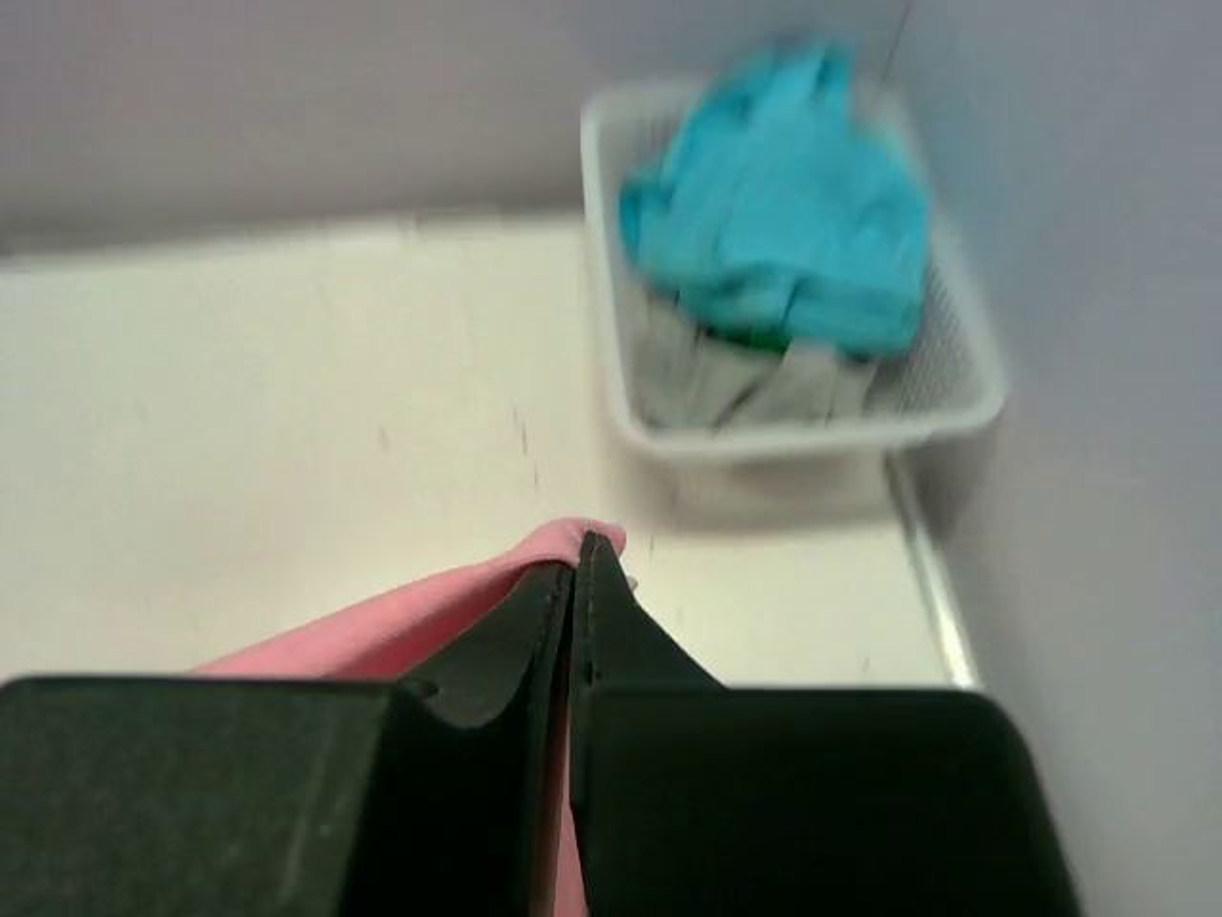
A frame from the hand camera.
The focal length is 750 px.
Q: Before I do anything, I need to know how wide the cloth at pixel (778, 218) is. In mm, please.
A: I'd estimate 239 mm.
